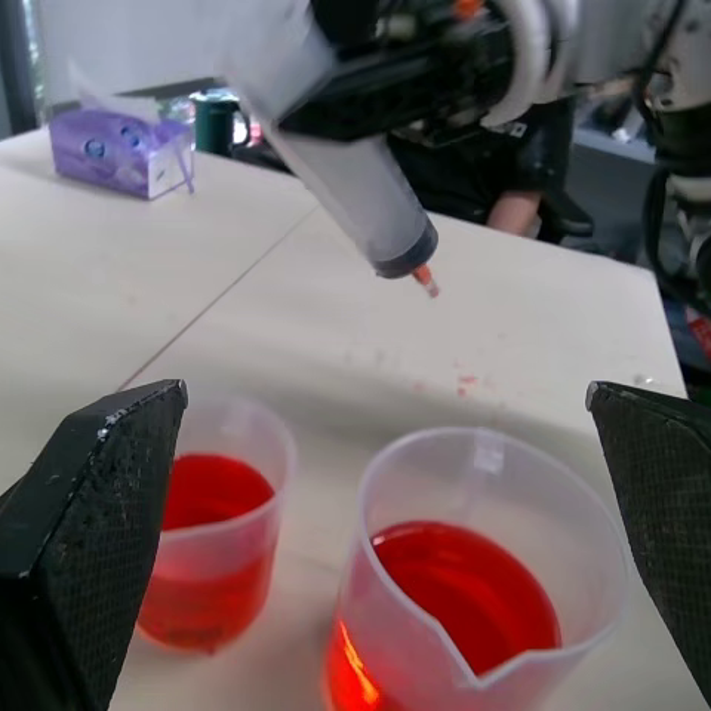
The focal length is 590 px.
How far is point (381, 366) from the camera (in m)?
0.432
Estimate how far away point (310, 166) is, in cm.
22.2
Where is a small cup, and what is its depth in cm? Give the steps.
Position in the image: (234, 462)
Endpoints: (194, 649), (248, 402)
Size in pixels = sqrt((248 - 194)^2 + (649 - 402)^2) = 253 px
Real size ≈ 10.6 cm
Distance from the camera = focal length * real size / size in pixels = 590 * 10.6 / 253 = 24.7 cm
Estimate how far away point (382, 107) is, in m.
0.196
